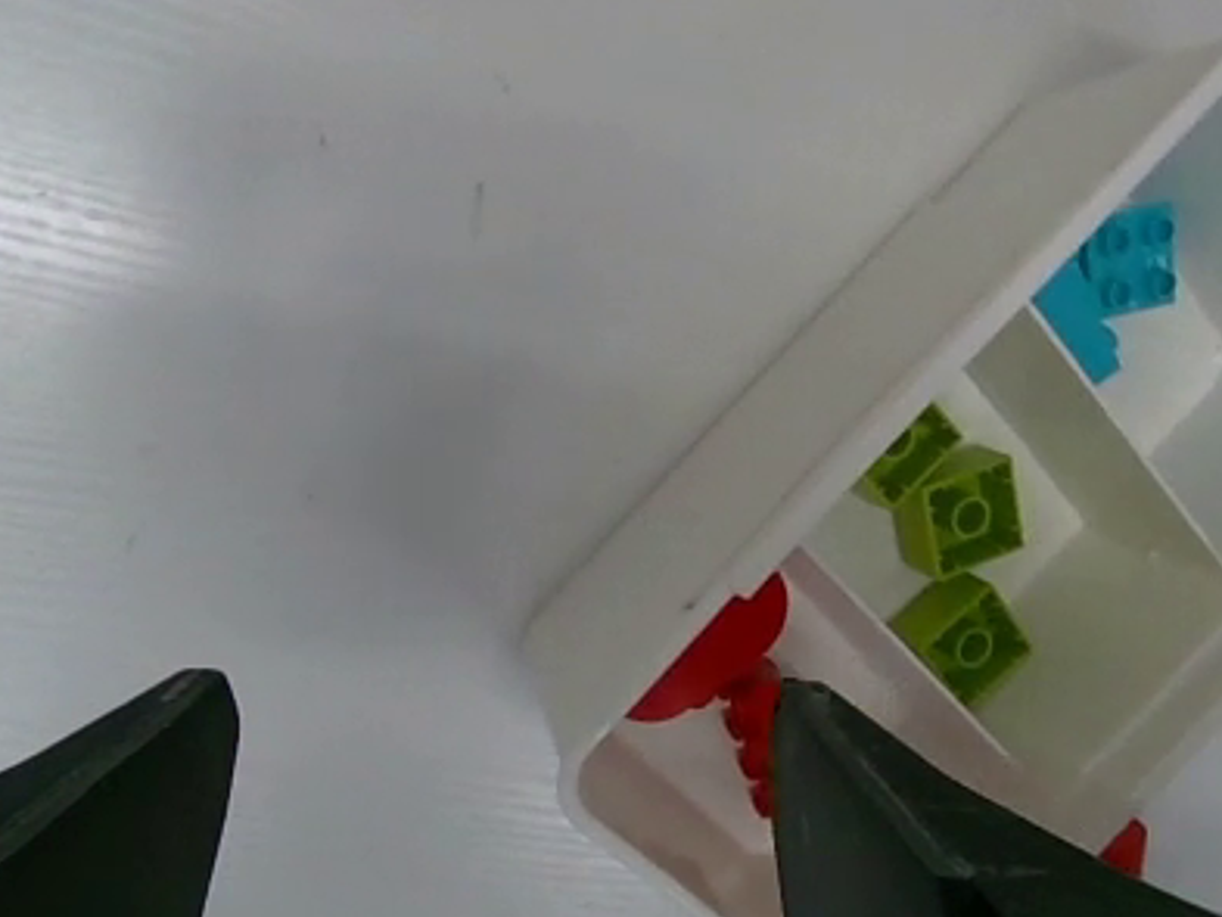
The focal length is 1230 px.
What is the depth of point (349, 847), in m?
0.383
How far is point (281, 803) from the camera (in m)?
0.374
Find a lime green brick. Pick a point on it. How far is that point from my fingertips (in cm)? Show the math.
Where the fingertips would meet: pixel (482, 704), depth ~ 14.9 cm
Lime green brick: pixel (956, 626), depth ~ 39.3 cm
Ahead = object depth - fingertip depth = 39.3 - 14.9 = 24.4 cm
Right of the fingertips ~ 14.3 cm
Down from the fingertips ~ 0.2 cm
Straight-line distance = sqrt(ahead**2 + right**2 + down**2) = sqrt(24.4**2 + 14.3**2 + 0.2**2) = 28.3 cm
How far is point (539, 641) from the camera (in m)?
0.364
